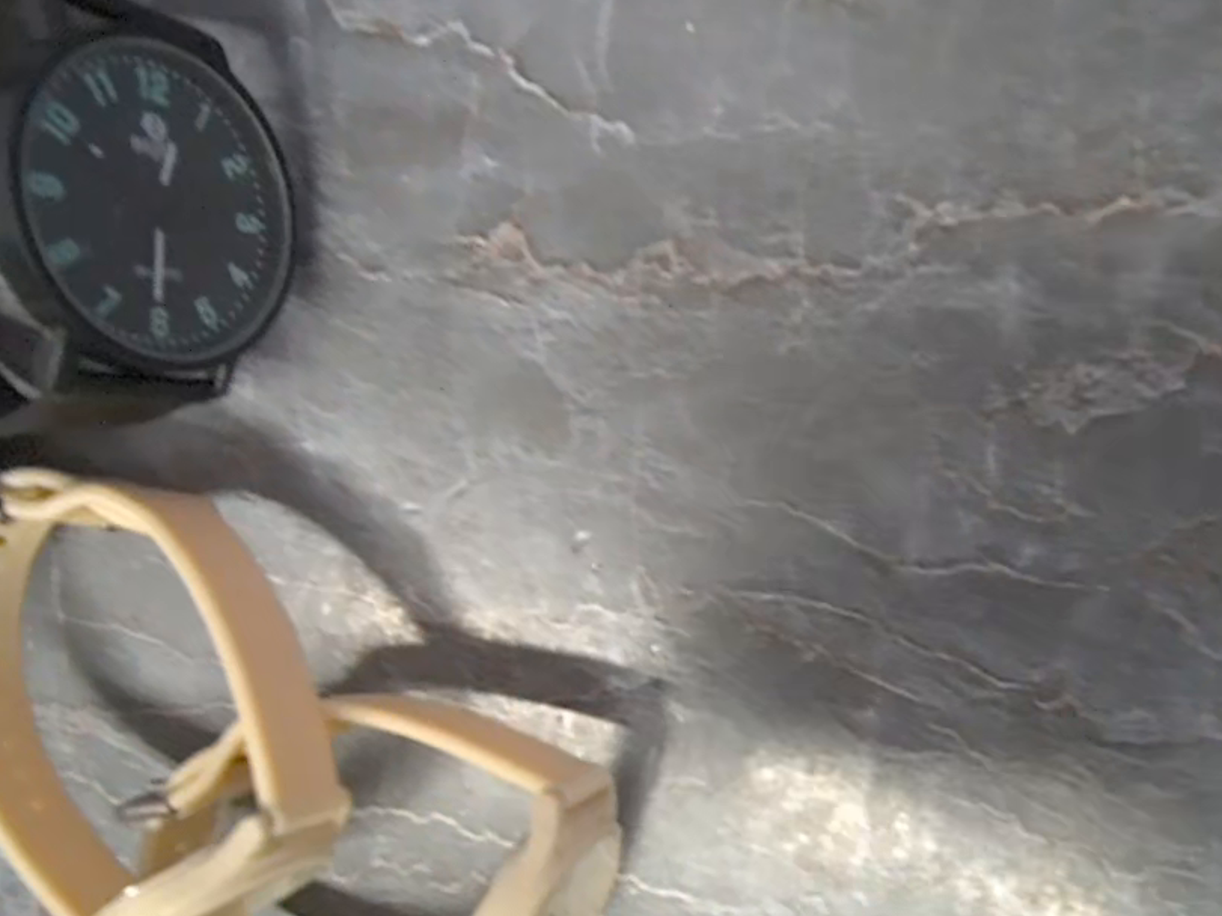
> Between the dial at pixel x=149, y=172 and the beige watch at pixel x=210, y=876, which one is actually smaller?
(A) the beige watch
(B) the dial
(B)
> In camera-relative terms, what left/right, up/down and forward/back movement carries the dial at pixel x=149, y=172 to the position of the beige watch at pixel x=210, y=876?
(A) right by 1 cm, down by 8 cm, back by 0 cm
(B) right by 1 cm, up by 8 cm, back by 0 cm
(A)
